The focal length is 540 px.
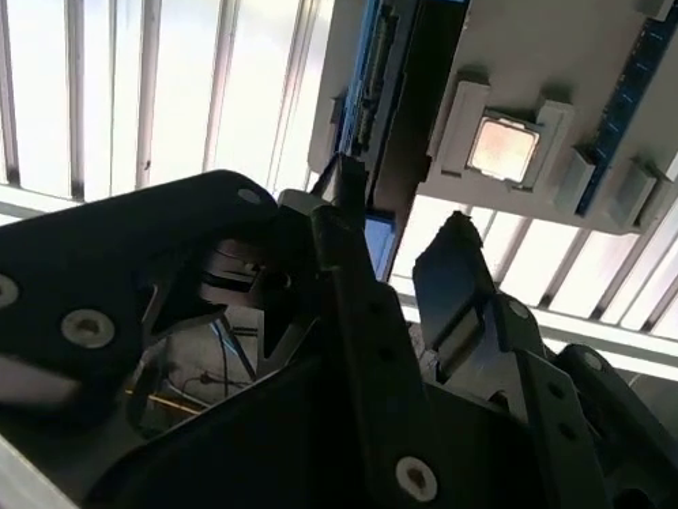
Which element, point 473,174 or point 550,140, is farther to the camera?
point 473,174

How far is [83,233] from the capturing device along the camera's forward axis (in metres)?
0.08

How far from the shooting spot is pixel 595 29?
266 mm

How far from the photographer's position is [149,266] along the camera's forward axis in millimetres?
84

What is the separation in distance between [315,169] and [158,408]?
1.46m

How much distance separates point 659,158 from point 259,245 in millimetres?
287

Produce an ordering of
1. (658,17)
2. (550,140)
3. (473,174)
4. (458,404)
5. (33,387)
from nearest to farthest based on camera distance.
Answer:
(33,387) → (458,404) → (658,17) → (550,140) → (473,174)

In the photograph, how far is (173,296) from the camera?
0.10m

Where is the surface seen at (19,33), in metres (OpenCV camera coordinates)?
(-0.174, -0.121, 0.298)

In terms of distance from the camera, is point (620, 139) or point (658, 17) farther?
point (620, 139)

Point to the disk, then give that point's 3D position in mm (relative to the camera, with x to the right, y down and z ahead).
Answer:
(399, 86), at (17, -46, 146)

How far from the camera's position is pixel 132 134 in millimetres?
326

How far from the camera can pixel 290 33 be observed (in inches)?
11.34

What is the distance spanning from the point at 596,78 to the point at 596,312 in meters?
0.17

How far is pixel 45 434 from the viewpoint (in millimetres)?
64

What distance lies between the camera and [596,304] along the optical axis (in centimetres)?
37.2

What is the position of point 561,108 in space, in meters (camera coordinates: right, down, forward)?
(0.118, -0.078, 0.280)

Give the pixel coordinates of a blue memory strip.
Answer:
(637, 86)

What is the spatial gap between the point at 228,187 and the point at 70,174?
279mm
